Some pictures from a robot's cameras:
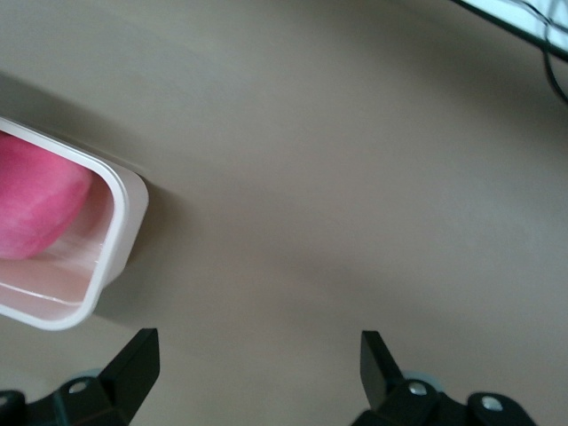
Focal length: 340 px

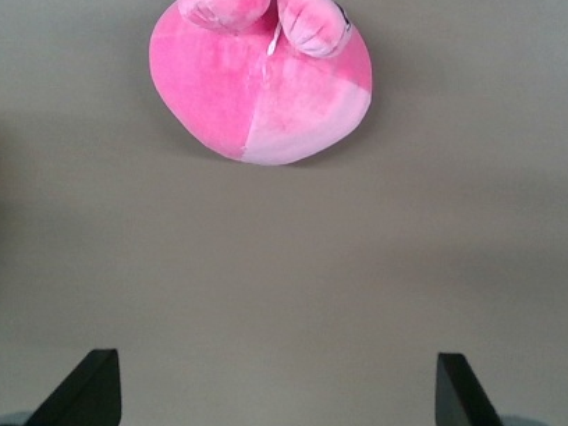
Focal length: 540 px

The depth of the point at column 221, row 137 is 41.3 centimetres.
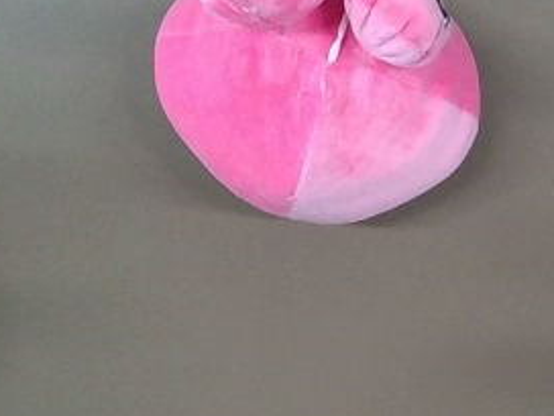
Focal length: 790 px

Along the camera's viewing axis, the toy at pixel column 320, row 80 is 38.2 centimetres out.
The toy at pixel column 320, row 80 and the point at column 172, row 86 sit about 8.7 centimetres from each other.
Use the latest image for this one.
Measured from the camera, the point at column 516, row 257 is 52.7 centimetres away.
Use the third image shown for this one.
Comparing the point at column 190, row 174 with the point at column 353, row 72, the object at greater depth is the point at column 190, row 174.
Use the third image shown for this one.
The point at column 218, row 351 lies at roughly 57.4 centimetres from the camera.
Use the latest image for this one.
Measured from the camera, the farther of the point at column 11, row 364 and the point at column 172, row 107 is the point at column 11, row 364.
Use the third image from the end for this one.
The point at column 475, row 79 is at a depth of 52.6 centimetres.
